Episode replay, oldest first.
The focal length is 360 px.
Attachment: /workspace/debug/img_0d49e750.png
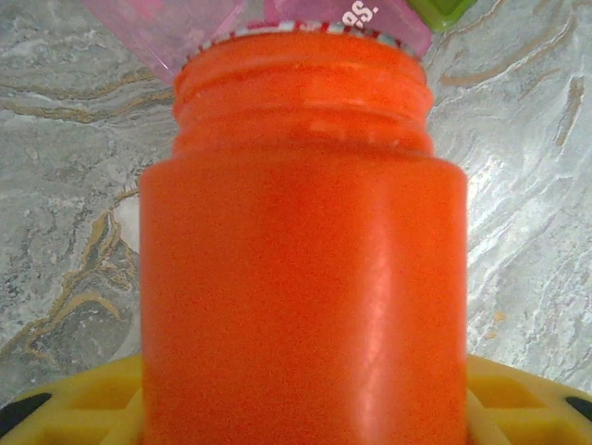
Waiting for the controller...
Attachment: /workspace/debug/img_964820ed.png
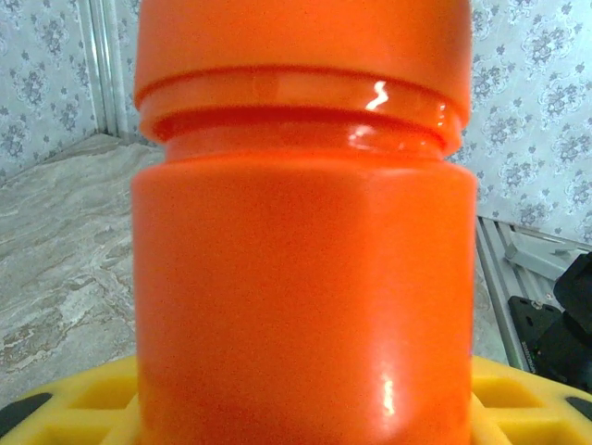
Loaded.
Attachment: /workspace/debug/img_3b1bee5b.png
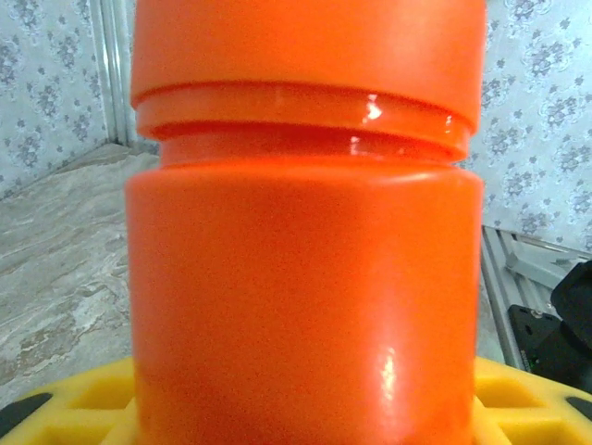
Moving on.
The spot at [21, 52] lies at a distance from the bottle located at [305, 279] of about 66.4 cm.
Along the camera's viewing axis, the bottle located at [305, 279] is 4.5 cm out.
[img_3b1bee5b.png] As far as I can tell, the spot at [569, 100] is 54.2 cm from the camera.
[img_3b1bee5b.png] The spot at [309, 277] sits 4.5 cm from the camera.
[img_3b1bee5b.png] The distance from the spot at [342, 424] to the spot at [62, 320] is 42.2 cm.
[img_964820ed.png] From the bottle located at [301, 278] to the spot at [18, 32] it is 67.3 cm.
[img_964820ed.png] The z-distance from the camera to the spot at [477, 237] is 62.7 cm.
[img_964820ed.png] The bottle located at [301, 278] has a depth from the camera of 4.6 cm.
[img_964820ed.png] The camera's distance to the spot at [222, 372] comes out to 4.8 cm.
